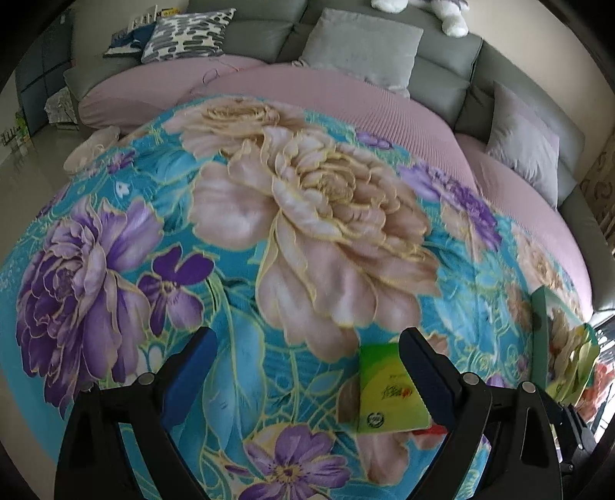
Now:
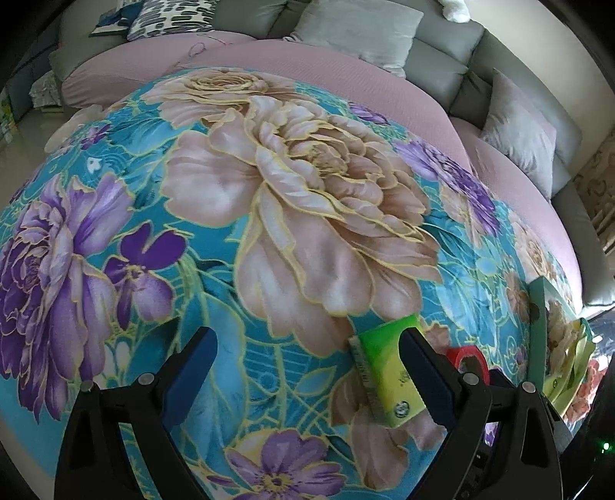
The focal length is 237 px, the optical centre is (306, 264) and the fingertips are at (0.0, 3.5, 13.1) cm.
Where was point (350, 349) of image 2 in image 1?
[355, 355]
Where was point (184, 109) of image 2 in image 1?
[204, 140]
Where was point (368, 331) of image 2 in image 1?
[371, 341]
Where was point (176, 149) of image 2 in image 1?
[200, 179]
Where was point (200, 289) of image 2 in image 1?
[226, 303]
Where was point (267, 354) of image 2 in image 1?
[283, 358]
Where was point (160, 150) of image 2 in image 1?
[185, 179]
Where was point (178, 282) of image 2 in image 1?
[206, 297]
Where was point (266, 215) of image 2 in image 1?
[281, 240]
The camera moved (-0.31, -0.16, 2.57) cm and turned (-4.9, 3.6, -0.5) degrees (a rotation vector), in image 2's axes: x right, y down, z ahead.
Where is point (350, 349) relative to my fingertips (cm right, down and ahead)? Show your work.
Same point in image 1: (355, 355)
Lens distortion: too large to triangulate
Estimated depth ≈ 14.4 cm
Right of the camera ≈ 2.8 cm
Down from the camera ≈ 5.4 cm
From the fingertips = (right, down, depth) - fingertips = (2.8, 5.4, 14.4) - (0.0, 3.5, 13.1) = (2.8, 1.9, 1.3) cm
Is that point where the fingertips would close? no
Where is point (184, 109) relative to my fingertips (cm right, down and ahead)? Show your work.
Same point in image 1: (204, 140)
Lens distortion: too large to triangulate
Estimated depth ≈ 19.5 cm
Right of the camera ≈ -13.6 cm
Down from the camera ≈ -17.2 cm
From the fingertips = (right, down, depth) - fingertips = (-13.6, -17.2, 19.5) - (0.0, 3.5, 13.1) = (-13.6, -20.7, 6.4) cm
Is that point where the fingertips would close? no
